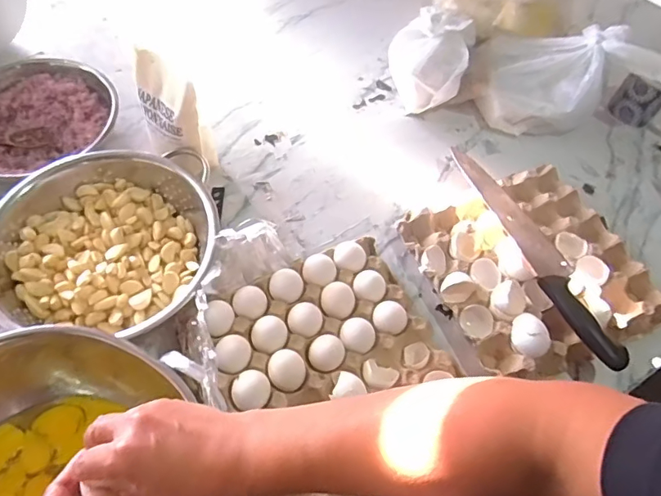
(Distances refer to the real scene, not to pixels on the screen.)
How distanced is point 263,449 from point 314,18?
93.9cm

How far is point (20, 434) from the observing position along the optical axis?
0.515 m

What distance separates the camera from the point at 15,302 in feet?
1.867

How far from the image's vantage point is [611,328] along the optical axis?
0.651m

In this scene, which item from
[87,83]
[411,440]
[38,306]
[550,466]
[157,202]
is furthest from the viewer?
[87,83]

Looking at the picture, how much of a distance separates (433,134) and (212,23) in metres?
0.531

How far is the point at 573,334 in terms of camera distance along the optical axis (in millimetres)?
622

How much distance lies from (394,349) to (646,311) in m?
0.332

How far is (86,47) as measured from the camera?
874mm

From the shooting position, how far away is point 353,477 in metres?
0.320

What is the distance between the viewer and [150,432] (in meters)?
0.335

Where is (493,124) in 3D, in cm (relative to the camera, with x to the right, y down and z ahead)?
(27.2, -20.6, 83.6)

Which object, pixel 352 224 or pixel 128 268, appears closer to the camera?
pixel 128 268

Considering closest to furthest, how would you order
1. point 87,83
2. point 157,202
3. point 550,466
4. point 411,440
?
1. point 550,466
2. point 411,440
3. point 157,202
4. point 87,83

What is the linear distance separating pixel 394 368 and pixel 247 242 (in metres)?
0.227

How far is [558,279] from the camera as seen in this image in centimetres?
64.9

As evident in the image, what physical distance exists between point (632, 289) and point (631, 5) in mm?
691

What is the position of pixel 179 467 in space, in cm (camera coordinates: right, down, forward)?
(-10.0, 14.5, 32.7)

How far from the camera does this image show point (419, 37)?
83.9cm

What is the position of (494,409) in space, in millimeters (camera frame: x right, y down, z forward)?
(96, 95, 301)

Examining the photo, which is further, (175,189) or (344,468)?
(175,189)

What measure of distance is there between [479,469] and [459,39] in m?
0.722

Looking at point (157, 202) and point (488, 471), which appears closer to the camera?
point (488, 471)
